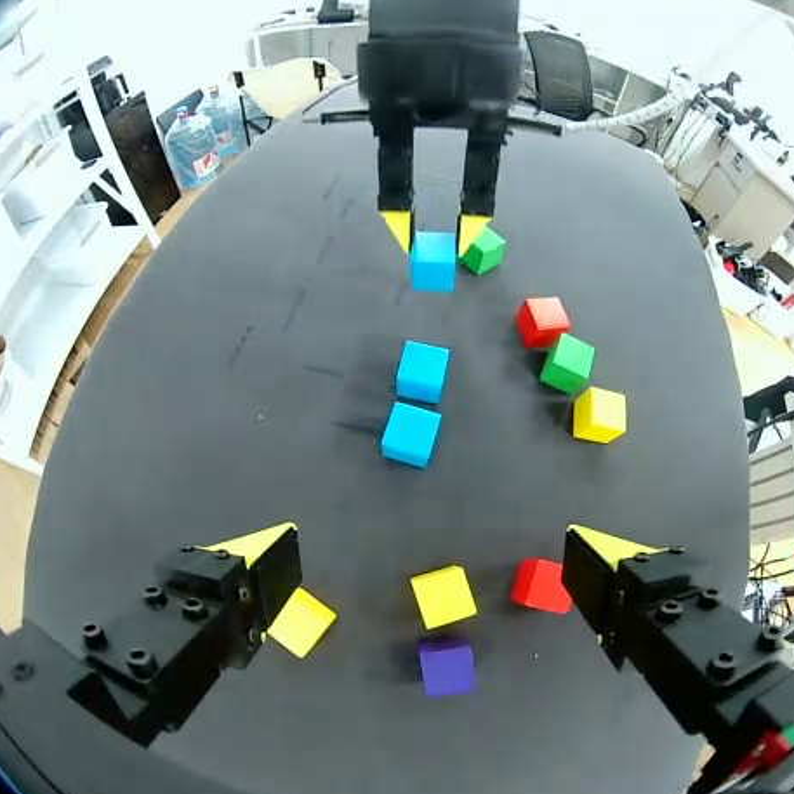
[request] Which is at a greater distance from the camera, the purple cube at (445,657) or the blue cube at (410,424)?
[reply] blue cube
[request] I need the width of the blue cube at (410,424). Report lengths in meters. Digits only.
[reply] 0.030
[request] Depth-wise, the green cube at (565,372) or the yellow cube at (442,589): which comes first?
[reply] yellow cube
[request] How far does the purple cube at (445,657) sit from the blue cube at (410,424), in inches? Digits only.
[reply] 5.7
